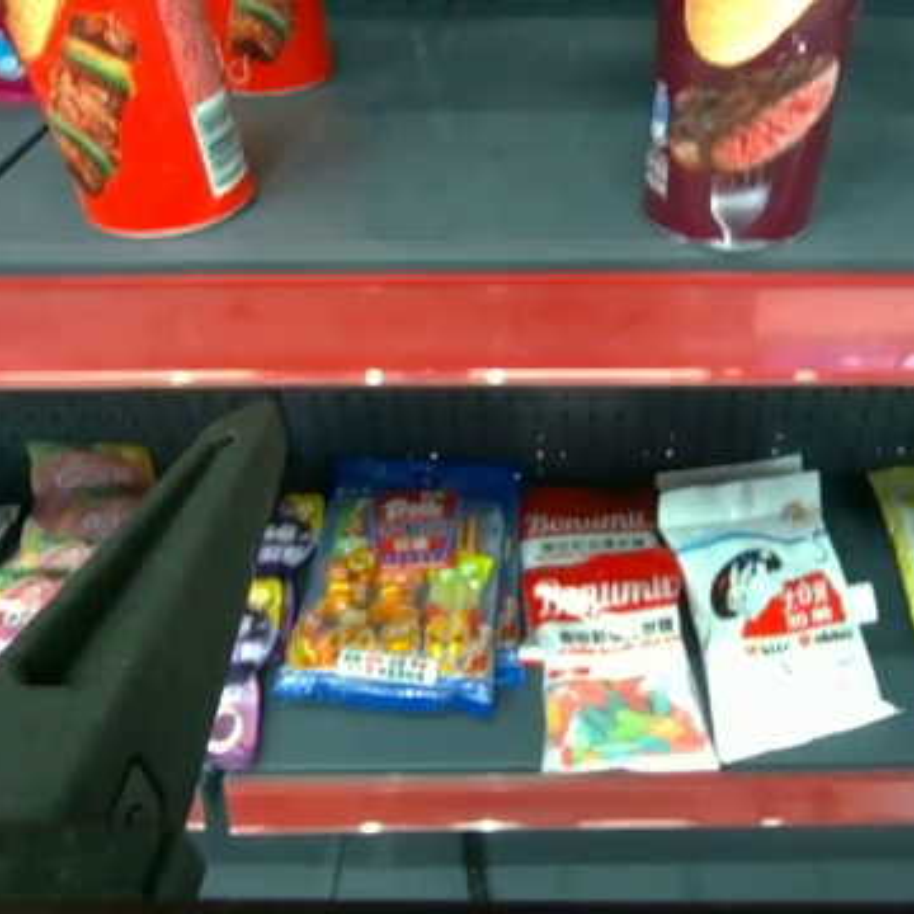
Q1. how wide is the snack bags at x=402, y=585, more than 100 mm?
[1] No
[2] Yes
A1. [2] Yes

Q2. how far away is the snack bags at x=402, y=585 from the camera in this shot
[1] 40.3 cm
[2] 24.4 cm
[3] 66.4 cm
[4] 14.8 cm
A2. [3] 66.4 cm

